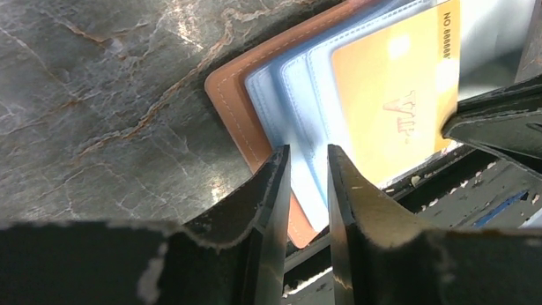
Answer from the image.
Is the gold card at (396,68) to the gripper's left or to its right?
Right.
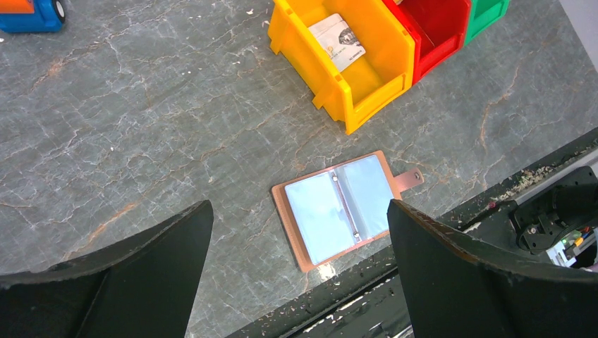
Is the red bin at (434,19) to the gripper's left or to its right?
Right.
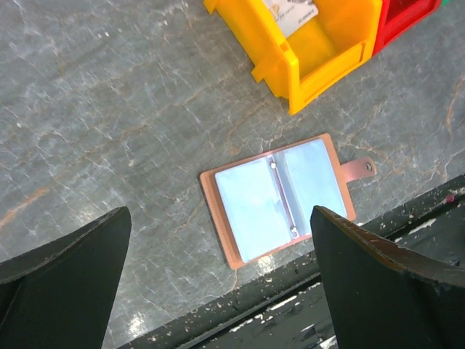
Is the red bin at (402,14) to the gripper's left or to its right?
Right.
